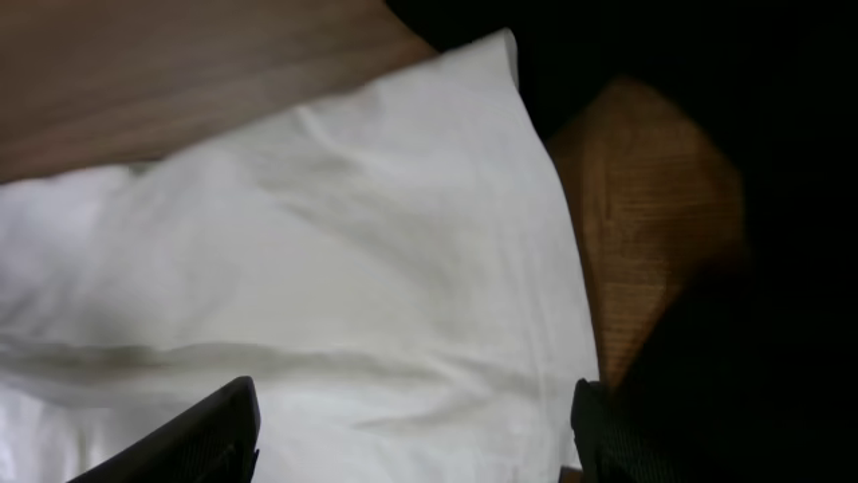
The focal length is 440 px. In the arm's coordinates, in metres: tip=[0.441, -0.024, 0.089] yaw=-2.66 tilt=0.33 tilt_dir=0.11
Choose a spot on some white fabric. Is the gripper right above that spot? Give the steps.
White fabric: pixel (335, 256)
Spot straight below the gripper: (497, 256)
Offset right in the image ≈ -0.078 m
Offset up in the image ≈ -0.009 m
Image right, in the arm's axes = (cos(yaw), sin(yaw)) = (cos(-2.66), sin(-2.66)) = (-0.886, -0.463)
Image up, in the arm's axes = (-sin(yaw), cos(yaw)) = (0.463, -0.886)
Move = offset right × image right + offset up × image up = -0.078 × (-0.886, -0.463) + (-0.009) × (0.463, -0.886) = (0.065, 0.044) m
Target = tip + move = (0.441, -0.024) + (0.065, 0.044) = (0.506, 0.020) m
Length of the move = √(0.065² + 0.044²) = 0.078 m
Lined up (within 0.02 m)? 0.078 ≥ 0.02, so no
